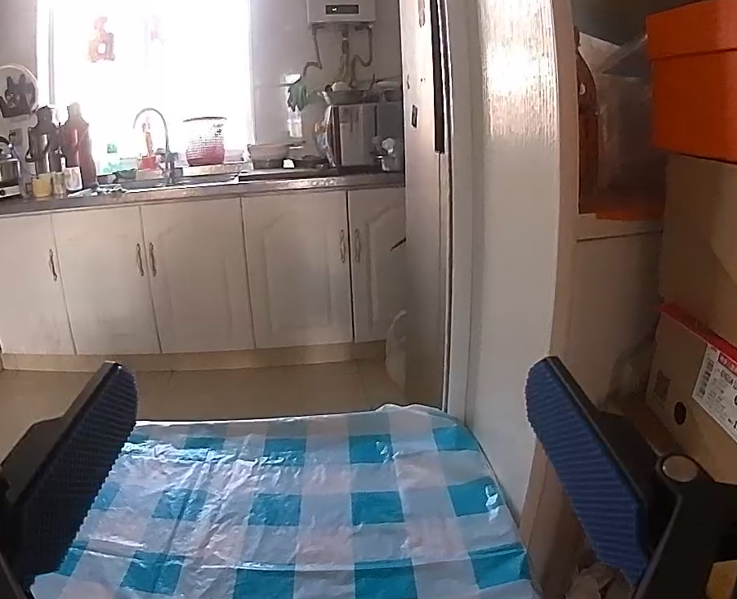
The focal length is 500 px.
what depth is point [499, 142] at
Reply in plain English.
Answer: The depth of point [499, 142] is 19.6 in.
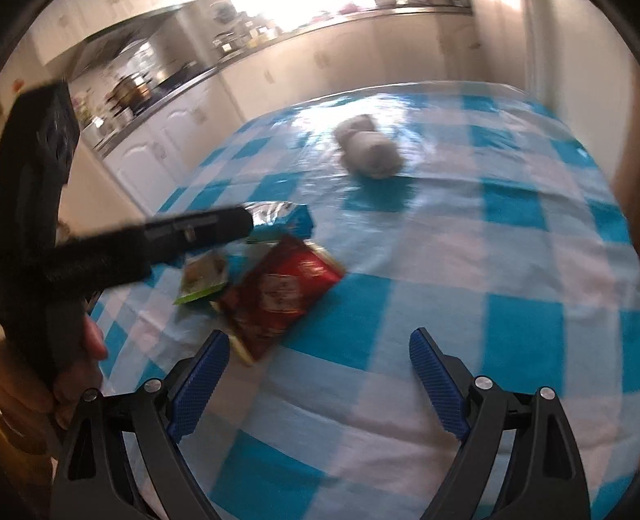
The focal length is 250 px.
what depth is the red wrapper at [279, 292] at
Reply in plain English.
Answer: The depth of the red wrapper at [279, 292] is 5.6 in.
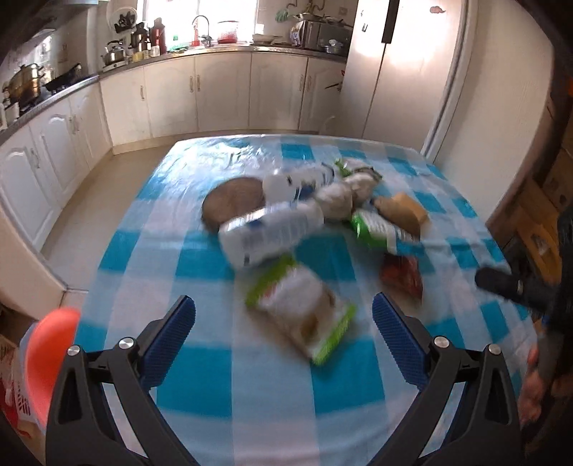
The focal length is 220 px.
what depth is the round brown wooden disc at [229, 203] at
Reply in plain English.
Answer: The depth of the round brown wooden disc at [229, 203] is 9.0 in.
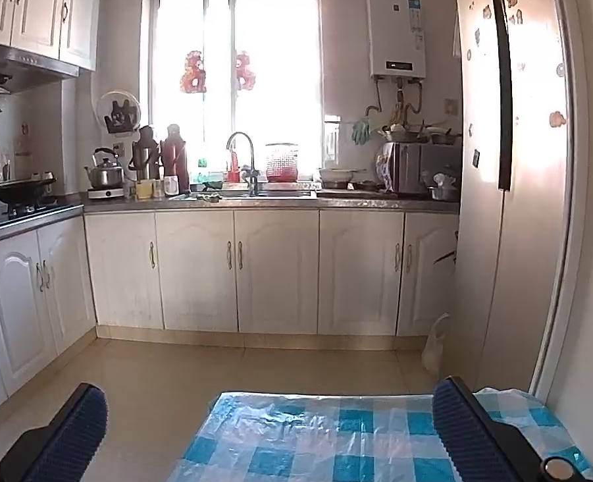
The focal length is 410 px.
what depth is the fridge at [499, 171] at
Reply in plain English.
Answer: The depth of the fridge at [499, 171] is 44.1 in.
